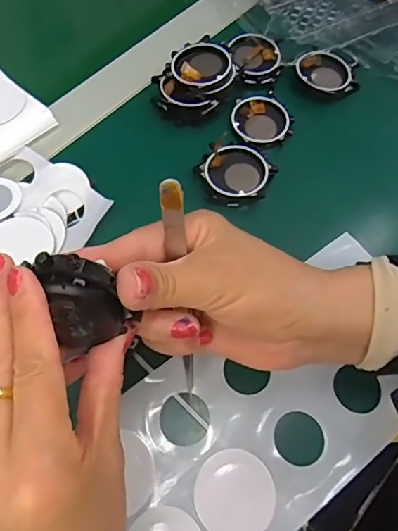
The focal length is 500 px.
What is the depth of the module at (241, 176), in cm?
36.0
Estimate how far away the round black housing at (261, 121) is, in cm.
39.0
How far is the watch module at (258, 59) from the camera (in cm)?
41.2
